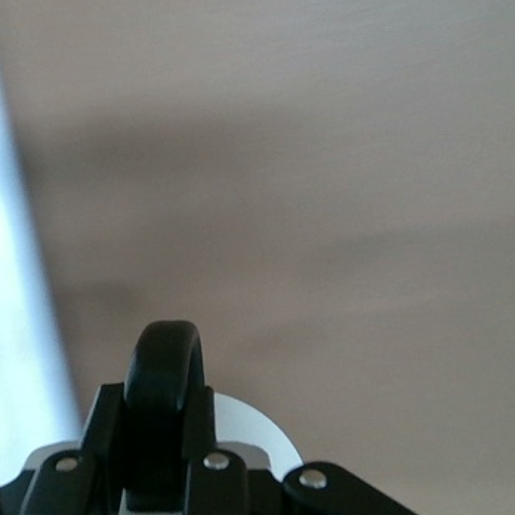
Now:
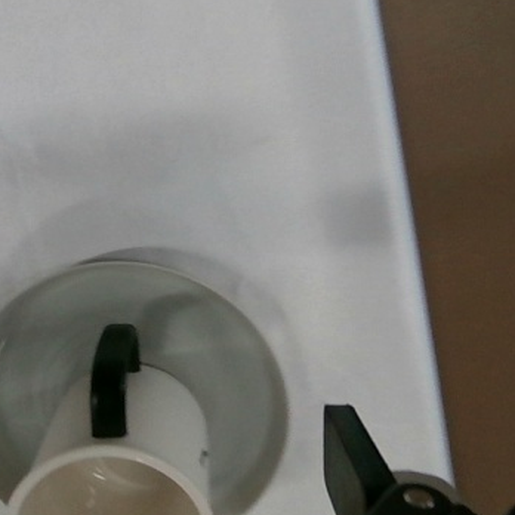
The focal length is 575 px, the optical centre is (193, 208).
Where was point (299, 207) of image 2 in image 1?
out of view
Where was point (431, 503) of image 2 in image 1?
on the gripper
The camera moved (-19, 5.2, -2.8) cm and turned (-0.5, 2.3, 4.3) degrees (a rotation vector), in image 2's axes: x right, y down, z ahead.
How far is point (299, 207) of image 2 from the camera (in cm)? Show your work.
In image 1: out of view, so can't triangulate
Depth by eye ≈ 30.4 cm
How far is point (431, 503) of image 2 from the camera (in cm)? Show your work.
In image 1: it moves with the camera, so can't triangulate
Depth by eye ≈ 10.1 cm
